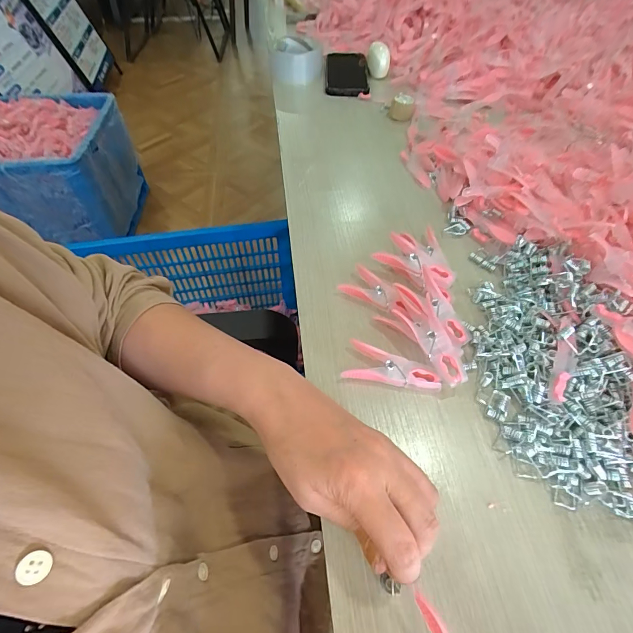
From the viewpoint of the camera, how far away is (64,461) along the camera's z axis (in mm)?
168

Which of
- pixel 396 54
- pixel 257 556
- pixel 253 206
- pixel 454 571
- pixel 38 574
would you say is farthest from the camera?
pixel 253 206

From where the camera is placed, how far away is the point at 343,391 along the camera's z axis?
296 millimetres

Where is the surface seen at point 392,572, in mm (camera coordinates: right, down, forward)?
(38, 129, 182)

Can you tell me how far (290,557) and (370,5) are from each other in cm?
82.9

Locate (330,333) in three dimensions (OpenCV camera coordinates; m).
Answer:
(0.013, 0.016, 0.326)

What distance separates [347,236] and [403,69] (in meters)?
0.395

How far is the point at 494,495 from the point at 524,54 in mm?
696

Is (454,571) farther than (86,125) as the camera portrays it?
No

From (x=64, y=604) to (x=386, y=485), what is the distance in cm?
15.1

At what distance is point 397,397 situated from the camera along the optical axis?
29.2cm

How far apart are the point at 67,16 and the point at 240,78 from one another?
2.579 feet

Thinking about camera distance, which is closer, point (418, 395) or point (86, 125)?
point (418, 395)

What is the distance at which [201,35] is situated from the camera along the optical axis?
1720mm

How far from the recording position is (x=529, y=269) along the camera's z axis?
1.164ft

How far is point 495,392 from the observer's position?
11.33 inches

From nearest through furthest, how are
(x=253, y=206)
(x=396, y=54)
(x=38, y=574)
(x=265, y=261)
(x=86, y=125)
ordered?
(x=38, y=574)
(x=396, y=54)
(x=265, y=261)
(x=86, y=125)
(x=253, y=206)

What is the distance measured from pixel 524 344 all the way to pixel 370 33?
2.038 ft

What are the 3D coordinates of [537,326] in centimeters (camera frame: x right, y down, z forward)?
(18.9, 0.8, 30.8)

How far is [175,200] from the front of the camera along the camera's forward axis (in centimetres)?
133.7

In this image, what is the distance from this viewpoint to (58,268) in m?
0.239

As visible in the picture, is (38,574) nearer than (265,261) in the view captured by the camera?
Yes

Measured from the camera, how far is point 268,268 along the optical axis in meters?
0.970
